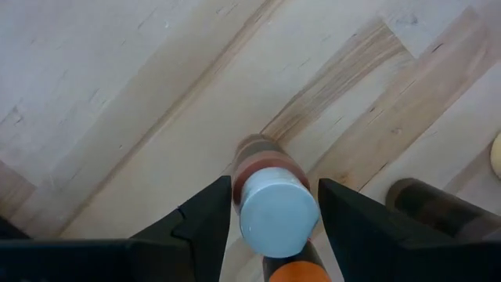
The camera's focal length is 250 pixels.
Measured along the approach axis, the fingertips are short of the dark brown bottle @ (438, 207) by 2.8 cm.
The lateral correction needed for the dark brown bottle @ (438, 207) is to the right.
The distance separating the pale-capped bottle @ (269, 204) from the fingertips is 2.8 cm.
